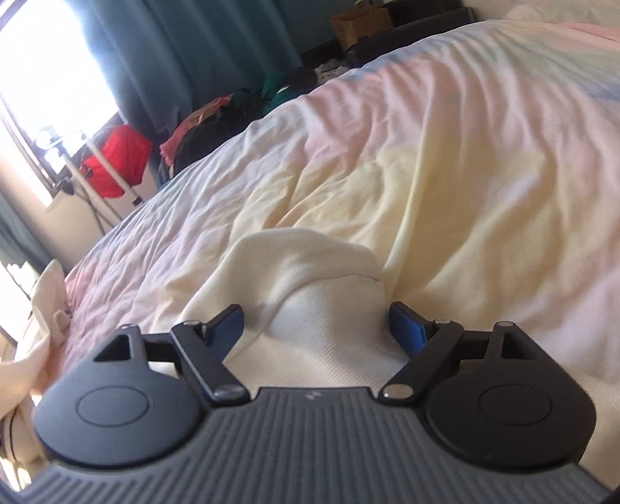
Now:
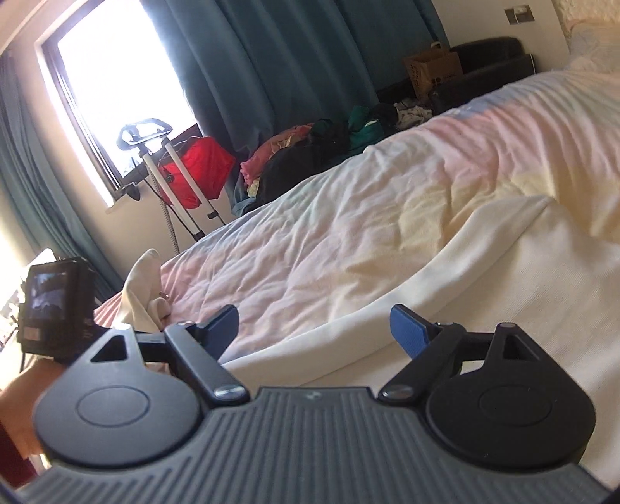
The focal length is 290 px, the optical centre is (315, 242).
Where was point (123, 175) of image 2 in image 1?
[57, 171]
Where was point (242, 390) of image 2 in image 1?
on the gripper
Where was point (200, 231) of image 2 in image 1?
hidden
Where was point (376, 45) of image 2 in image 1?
[299, 7]
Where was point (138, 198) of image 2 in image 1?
[72, 192]
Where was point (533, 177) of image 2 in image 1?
[405, 152]
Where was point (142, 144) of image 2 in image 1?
[59, 144]
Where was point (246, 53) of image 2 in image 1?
[162, 32]
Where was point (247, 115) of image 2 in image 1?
[166, 95]
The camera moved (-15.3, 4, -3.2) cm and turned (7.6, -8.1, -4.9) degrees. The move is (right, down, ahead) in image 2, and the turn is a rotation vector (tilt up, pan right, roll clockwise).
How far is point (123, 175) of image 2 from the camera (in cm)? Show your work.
In image 1: (57, 171)
Lens distortion: too large to triangulate
Depth: about 152.5 cm
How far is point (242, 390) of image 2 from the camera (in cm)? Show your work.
In image 1: it moves with the camera, so can't triangulate
Depth: about 5.8 cm
